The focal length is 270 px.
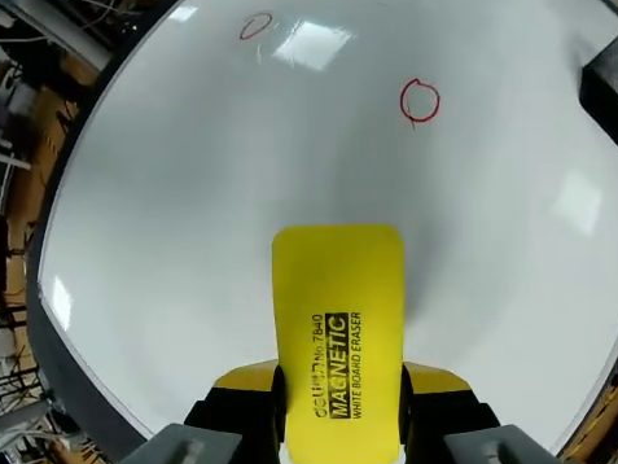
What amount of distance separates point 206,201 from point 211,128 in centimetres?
5.4

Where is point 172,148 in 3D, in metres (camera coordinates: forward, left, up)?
(0.185, 0.105, 0.064)

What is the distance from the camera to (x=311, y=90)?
0.551 feet

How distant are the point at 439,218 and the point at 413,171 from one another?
0.032 m

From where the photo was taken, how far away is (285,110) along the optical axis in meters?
0.170

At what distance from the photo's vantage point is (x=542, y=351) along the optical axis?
12.2 centimetres

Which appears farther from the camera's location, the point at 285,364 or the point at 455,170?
the point at 455,170

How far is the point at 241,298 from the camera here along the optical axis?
0.163 meters

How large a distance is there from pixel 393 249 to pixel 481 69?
0.563 ft

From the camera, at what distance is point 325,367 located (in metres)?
0.085

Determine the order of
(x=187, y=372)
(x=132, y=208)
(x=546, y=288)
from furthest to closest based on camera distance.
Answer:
(x=132, y=208)
(x=187, y=372)
(x=546, y=288)

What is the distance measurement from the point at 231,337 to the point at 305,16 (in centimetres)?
25.2

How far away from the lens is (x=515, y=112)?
14.1cm

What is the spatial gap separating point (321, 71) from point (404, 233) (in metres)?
0.125

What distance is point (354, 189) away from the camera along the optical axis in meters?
0.157

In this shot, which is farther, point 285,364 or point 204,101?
point 204,101

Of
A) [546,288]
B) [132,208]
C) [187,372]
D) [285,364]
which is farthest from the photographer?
[132,208]

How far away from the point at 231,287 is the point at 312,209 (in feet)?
0.230

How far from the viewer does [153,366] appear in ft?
0.570

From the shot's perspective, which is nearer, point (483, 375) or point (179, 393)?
point (483, 375)

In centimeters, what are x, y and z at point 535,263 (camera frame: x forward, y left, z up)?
(13.0, -14.5, -1.9)

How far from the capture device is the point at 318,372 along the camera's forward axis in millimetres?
85

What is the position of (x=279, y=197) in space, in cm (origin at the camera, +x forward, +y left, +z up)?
(16.4, 1.8, 2.1)
